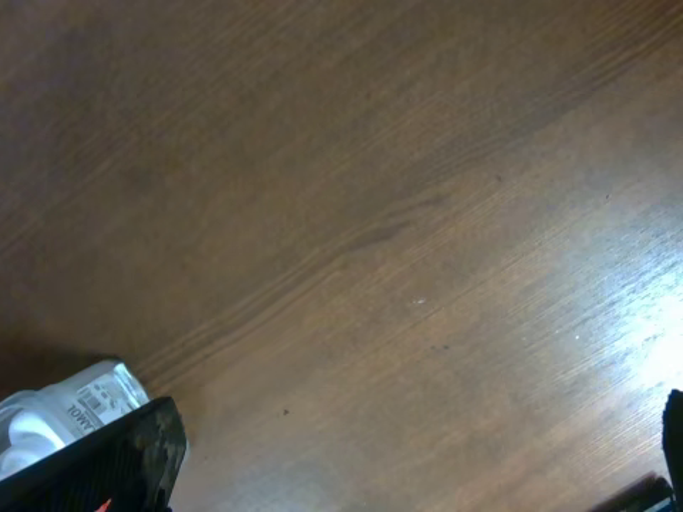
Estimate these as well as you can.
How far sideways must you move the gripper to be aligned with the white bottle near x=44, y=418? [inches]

Left: 9.5 in

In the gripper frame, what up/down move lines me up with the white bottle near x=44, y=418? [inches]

Down: 6.1 in

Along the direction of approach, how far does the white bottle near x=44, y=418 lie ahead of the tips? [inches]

Roughly 6.2 in

